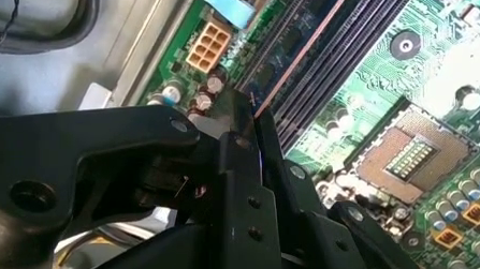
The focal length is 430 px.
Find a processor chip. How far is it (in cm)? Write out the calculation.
Location: (407, 159)
Endpoints: (384, 190), (439, 126)
Apparent size = sqrt((439 - 384)^2 + (190 - 126)^2) = 84 px
True size ≈ 3.8 cm
Depth = focal length * true size / apparent size = 430 * 3.8 / 84 = 19.5 cm
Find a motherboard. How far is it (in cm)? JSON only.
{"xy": [405, 48], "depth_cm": 16.9}
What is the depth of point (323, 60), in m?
0.168
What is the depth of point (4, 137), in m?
0.078
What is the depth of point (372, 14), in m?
0.158
